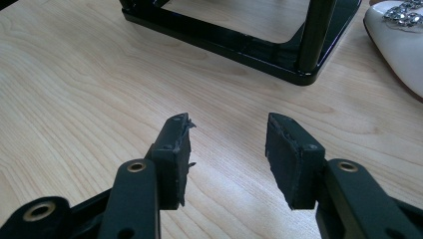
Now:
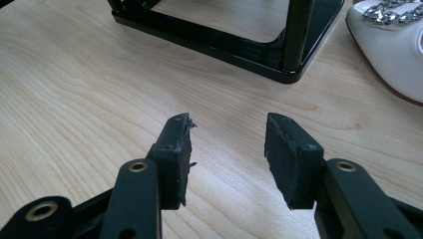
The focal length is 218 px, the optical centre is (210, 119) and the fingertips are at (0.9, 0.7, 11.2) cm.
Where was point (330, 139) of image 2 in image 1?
[348, 144]
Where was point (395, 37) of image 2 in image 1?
[418, 39]
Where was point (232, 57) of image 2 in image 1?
[245, 57]
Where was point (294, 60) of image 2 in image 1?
[311, 61]
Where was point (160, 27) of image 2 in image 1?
[170, 25]
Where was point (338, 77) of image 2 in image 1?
[356, 79]
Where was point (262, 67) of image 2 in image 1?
[277, 68]
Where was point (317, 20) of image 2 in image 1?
[334, 21]
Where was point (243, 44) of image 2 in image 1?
[256, 44]
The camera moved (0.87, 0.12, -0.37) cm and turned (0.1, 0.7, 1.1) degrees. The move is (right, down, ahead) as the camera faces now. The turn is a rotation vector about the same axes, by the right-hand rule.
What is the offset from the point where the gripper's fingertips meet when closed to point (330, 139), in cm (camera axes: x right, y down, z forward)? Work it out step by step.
In image 1: (348, 144)
Lens distortion: small
Without the rotation = (348, 144) rotated by (-0.1, -0.7, -1.1) degrees = (345, 142)
Shift in x = 345 - 330 = 15 px
Pixels from centre = 345 - 210 = 135 px
Depth = (focal length * move right - pixels from centre * move ahead) / shift = (218 * 0.87 - 135 * (-0.37)) / 15 = (189.66 - (-49.95)) / 15 = 239.61 / 15 = 16.0 cm
Right of the camera = (x - centre x) * depth / focal length = (330 - 210) * 16.0 / 218 = 8.8 cm
Down from the camera = (y - centre y) * depth / focal length = (139 - 119) * 16.0 / 218 = 1.5 cm
Offset = (right, down, depth) - fingertips = (8.8, 1.5, 16.0) - (0.9, 0.7, 11.2) = (7.9, 0.8, 4.8) cm
Would closing now pinch that exact spot? no
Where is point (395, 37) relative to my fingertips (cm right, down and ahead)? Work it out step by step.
In image 1: (418, 39)
Lens distortion: small
Without the rotation = (418, 39) rotated by (-0.1, -0.7, -1.1) degrees = (411, 36)
Shift in x = 411 - 395 = 16 px
Pixels from centre = 411 - 210 = 201 px
Depth = (focal length * move right - pixels from centre * move ahead) / shift = (218 * 0.87 - 201 * (-0.37)) / 16 = (189.66 - (-74.37)) / 16 = 264.03 / 16 = 16.5 cm
Right of the camera = (x - centre x) * depth / focal length = (395 - 210) * 16.5 / 218 = 14.0 cm
Down from the camera = (y - centre y) * depth / focal length = (37 - 119) * 16.5 / 218 = -6.2 cm
Offset = (right, down, depth) - fingertips = (14.0, -6.2, 16.5) - (0.9, 0.7, 11.2) = (13.1, -6.9, 5.3) cm
Would closing now pinch that exact spot? no
